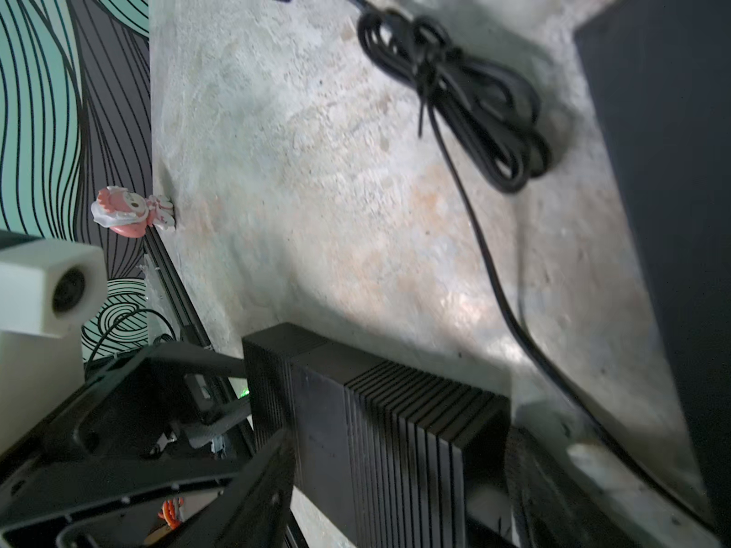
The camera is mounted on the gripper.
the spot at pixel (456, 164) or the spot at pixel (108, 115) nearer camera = spot at pixel (456, 164)
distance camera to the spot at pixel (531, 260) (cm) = 8.2
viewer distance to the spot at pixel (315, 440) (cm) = 13.2
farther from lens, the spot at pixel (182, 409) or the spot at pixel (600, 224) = spot at pixel (182, 409)
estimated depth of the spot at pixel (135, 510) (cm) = 12.6
